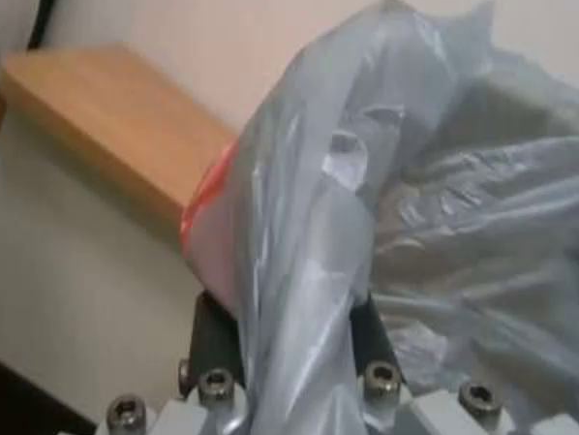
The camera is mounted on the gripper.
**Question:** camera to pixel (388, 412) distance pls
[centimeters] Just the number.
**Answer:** 9.9

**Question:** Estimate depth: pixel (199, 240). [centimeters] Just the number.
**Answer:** 13.7

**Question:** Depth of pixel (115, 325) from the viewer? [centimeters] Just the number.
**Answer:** 34.9

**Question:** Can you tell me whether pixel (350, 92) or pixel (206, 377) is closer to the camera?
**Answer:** pixel (206, 377)

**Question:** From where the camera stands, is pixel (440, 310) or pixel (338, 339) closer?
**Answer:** pixel (338, 339)

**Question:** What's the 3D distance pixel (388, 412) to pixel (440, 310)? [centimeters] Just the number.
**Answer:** 7.9

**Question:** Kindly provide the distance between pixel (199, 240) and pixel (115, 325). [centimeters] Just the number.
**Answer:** 24.4

